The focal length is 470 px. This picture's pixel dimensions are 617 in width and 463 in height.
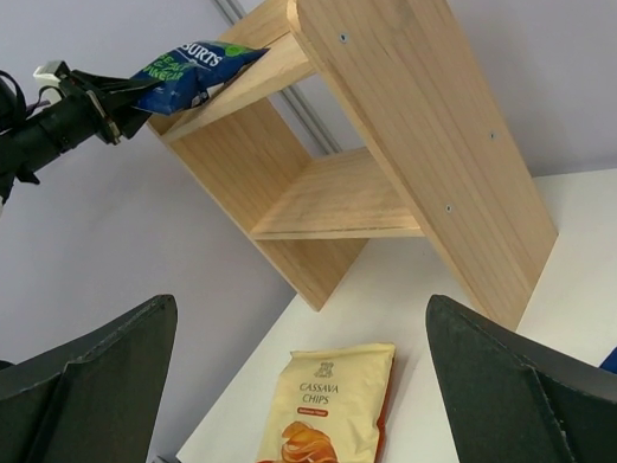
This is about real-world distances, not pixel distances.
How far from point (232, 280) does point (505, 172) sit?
567 mm

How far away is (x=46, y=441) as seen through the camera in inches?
2.93

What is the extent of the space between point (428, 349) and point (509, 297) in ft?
0.455

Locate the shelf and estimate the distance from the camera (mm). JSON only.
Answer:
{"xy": [396, 135], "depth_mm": 460}

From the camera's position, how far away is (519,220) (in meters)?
0.597

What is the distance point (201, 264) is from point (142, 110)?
0.364m

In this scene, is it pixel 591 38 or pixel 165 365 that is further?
pixel 591 38

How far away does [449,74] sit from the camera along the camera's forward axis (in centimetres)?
51.2

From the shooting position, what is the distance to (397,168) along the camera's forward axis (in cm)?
46.0

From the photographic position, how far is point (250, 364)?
892 millimetres

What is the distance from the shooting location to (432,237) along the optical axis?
500 millimetres

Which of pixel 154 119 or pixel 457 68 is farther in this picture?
pixel 154 119

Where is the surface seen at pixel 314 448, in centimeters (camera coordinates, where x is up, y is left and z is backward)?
(-28.6, -0.8, -60.1)

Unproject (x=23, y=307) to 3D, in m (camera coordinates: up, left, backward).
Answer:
(-0.121, 0.455, -0.725)

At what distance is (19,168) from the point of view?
0.541m

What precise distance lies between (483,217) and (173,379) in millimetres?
638

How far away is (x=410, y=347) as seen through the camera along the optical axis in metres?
0.679
